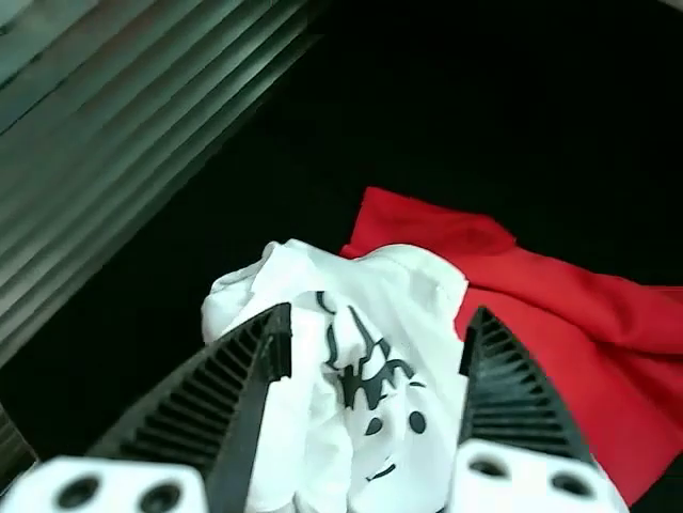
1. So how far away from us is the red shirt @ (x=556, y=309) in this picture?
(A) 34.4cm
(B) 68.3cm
(A) 34.4cm
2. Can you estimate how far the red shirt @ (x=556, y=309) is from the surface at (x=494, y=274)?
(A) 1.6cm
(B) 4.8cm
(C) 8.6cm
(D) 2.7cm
(B) 4.8cm
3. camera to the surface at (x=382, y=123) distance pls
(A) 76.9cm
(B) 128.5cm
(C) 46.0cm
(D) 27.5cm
(C) 46.0cm
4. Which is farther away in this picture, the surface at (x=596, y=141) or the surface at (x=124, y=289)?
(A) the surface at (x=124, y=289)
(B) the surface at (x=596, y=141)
(A) the surface at (x=124, y=289)
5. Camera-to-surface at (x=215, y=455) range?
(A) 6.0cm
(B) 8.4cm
(B) 8.4cm
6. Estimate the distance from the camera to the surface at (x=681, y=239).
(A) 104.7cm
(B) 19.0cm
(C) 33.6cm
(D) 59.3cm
(C) 33.6cm
